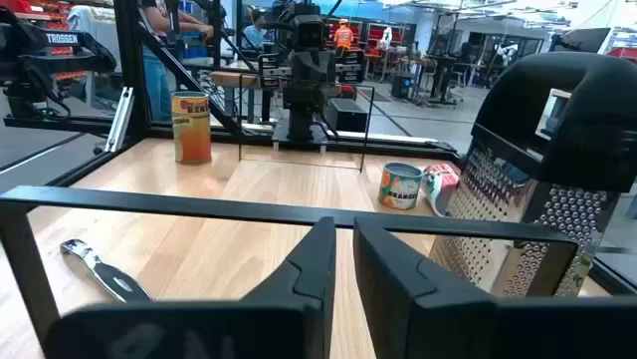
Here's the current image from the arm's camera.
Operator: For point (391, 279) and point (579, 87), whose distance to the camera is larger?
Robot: point (579, 87)
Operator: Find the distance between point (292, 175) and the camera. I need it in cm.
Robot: ~49.1 cm
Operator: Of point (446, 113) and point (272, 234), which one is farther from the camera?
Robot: point (446, 113)
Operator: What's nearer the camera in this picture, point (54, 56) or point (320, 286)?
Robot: point (320, 286)
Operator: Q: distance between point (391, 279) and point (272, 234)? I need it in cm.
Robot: ~27.9 cm
